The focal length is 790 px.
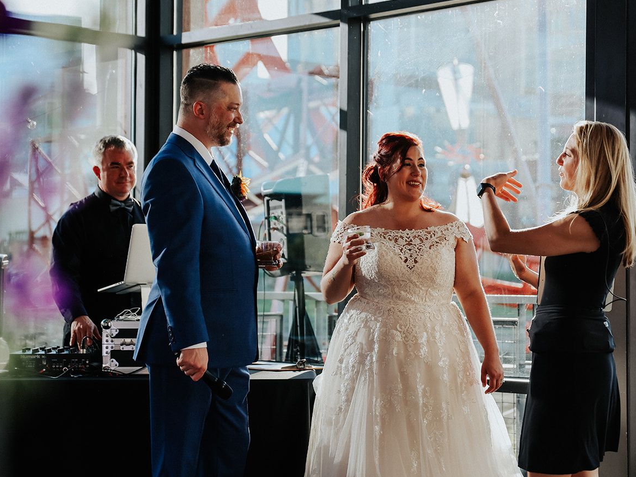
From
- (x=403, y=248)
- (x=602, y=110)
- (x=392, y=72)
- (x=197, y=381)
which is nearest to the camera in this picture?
(x=197, y=381)

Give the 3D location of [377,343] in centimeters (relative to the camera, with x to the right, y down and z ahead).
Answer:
(21, 37, 281)

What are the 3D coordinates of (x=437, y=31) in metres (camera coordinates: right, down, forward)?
(0.60, -1.04, 3.98)

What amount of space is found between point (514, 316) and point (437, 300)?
3.27ft

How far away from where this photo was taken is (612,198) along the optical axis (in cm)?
265

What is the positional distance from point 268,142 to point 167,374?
235cm

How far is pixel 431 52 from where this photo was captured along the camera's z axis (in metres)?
4.00

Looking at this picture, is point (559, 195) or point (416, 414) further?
point (559, 195)

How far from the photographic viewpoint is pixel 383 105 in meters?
4.13

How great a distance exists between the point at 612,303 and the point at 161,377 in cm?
190

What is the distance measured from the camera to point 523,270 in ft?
10.3

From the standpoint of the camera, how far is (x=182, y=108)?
101 inches

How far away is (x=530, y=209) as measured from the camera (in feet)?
12.0

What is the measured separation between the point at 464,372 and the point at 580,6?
5.96 feet

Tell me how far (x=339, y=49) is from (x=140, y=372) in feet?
6.92

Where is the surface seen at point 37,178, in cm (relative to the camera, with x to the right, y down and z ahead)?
(-157, -34, 453)

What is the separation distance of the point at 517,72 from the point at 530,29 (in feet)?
0.68

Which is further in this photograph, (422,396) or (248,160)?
(248,160)

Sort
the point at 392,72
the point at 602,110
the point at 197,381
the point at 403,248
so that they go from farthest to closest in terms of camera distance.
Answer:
the point at 392,72 → the point at 602,110 → the point at 403,248 → the point at 197,381

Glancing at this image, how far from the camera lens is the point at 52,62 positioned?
15.0 feet

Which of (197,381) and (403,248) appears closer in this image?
(197,381)

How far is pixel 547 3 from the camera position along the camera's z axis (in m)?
3.66

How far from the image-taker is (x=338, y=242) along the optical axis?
3007 millimetres
